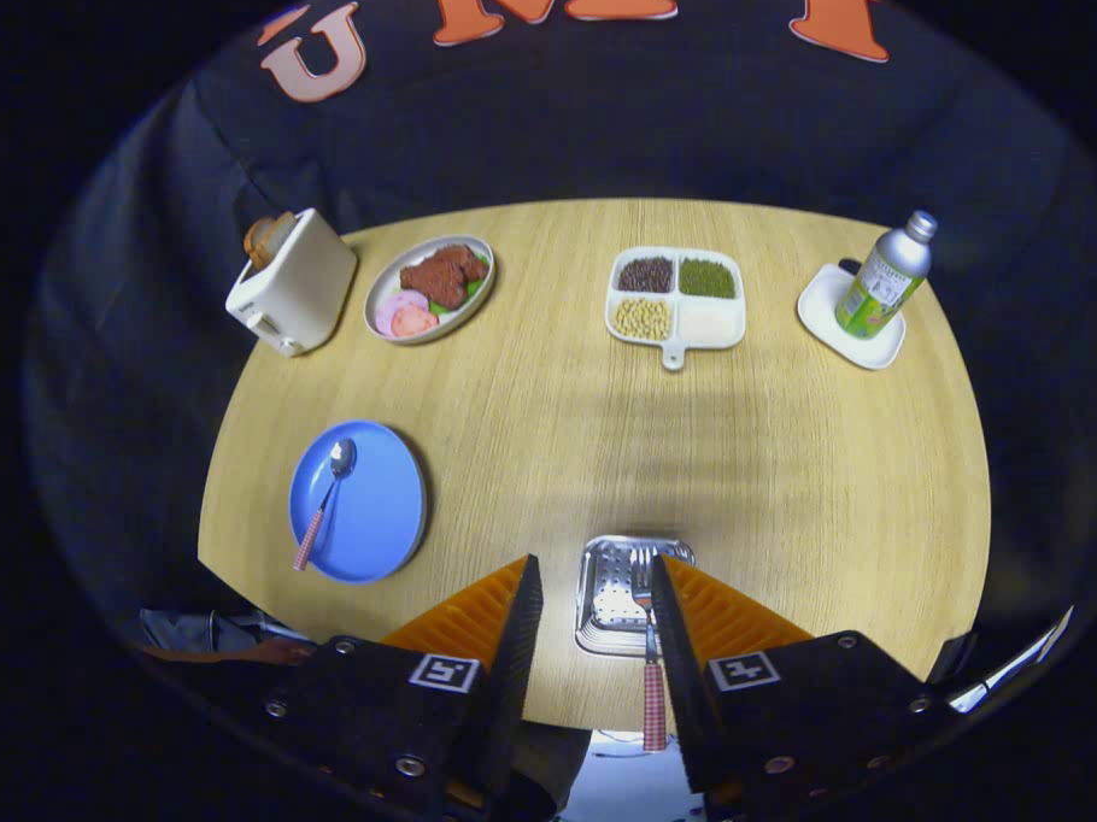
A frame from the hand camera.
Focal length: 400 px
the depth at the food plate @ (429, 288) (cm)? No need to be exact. Roughly 47 cm.
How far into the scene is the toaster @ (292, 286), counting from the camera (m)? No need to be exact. About 0.39 m from the camera.
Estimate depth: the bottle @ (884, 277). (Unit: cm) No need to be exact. That's 28 cm.
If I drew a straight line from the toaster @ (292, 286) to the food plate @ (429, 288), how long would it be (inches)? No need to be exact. 8 in
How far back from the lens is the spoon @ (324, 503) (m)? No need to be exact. 0.37 m from the camera.
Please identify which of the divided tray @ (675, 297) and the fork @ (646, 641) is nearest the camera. That's the fork.
